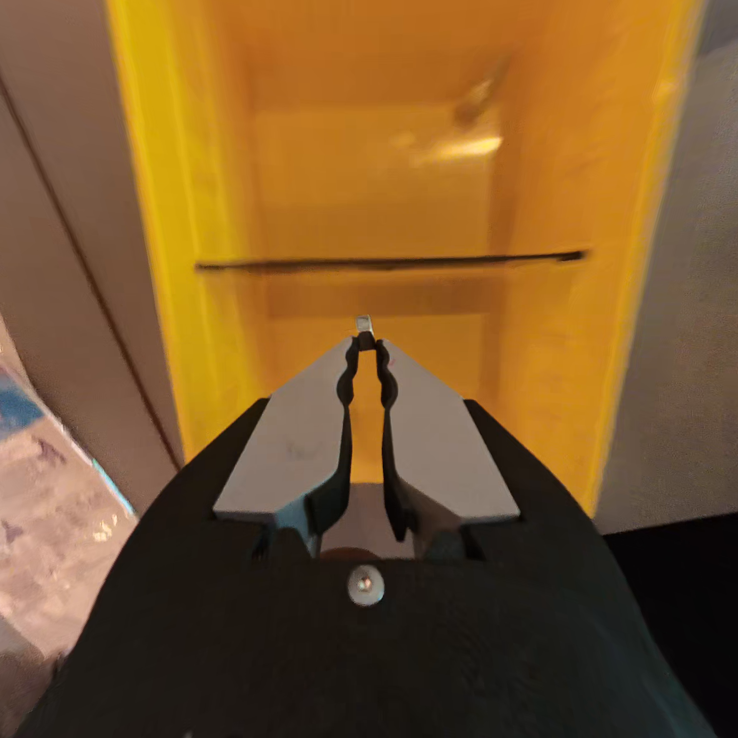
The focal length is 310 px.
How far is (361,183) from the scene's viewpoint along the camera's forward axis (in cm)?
21.9

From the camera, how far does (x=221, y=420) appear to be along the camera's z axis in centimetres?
18.3

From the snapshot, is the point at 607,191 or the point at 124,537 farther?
the point at 124,537

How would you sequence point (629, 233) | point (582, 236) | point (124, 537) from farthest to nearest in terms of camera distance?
point (124, 537), point (582, 236), point (629, 233)

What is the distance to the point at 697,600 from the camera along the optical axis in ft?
1.073

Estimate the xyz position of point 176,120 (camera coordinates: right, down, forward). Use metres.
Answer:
(-0.092, -0.118, 0.147)

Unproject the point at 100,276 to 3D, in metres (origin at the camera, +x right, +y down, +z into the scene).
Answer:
(-0.212, -0.073, 0.244)

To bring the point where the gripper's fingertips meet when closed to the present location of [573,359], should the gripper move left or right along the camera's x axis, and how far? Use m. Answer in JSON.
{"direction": "right", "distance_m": 0.110}

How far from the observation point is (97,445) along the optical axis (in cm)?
28.2

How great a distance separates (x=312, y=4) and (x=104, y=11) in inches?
5.85

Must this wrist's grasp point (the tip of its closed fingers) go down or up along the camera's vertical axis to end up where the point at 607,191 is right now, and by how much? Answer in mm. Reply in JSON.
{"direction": "up", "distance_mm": 66}

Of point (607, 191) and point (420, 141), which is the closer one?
point (607, 191)

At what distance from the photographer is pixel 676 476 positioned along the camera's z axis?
26.5 centimetres

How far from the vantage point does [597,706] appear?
1.52 inches

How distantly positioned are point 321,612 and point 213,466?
43 mm

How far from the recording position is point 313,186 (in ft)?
0.722

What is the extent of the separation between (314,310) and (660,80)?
0.680 feet

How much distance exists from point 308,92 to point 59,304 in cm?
25.3

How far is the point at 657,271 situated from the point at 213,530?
310mm

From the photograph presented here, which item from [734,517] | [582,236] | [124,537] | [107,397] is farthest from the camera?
[734,517]

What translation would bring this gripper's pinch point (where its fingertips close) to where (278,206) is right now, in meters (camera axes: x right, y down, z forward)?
(-0.065, -0.102, 0.072)

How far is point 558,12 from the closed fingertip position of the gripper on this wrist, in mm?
201

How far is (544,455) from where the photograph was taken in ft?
0.635

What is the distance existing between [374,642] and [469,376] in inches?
8.83

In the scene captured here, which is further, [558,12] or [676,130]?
[676,130]

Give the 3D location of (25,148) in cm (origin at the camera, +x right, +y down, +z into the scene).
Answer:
(-24.7, -15.9, 22.3)

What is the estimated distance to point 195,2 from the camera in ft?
0.514
